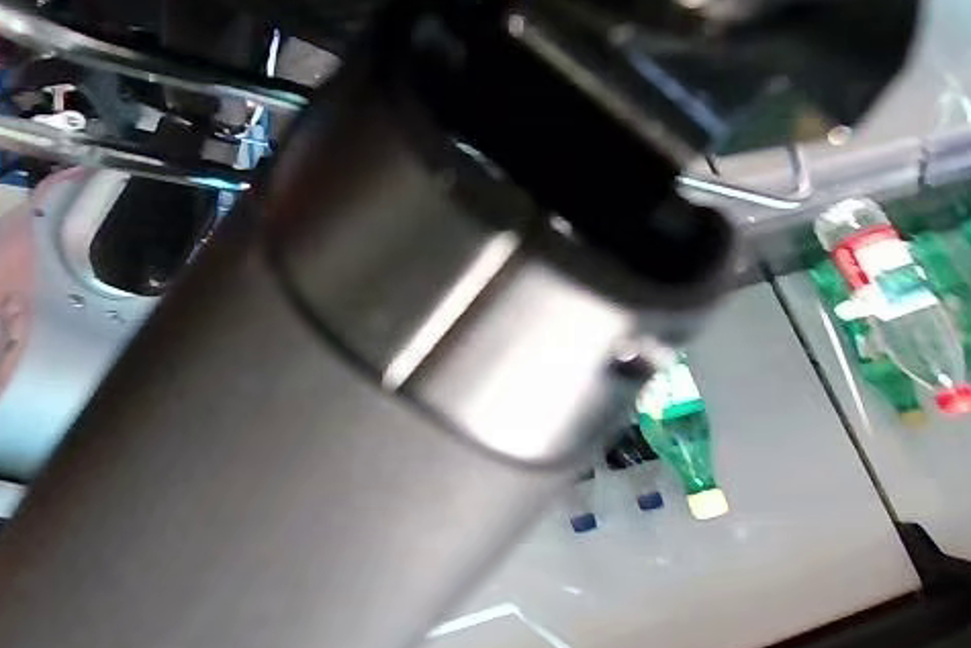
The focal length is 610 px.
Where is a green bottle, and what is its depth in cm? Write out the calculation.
Location: (673, 411)
Endpoints: (657, 453), (708, 431)
Size in the image = sqrt((708 - 657)^2 + (453 - 431)^2) = 56 px
Real size: about 4.7 cm
Distance from the camera = focal length * real size / size in the image = 610 * 4.7 / 56 = 51.2 cm
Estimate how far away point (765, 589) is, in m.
0.687
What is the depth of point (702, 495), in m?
0.510
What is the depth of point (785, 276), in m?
0.842
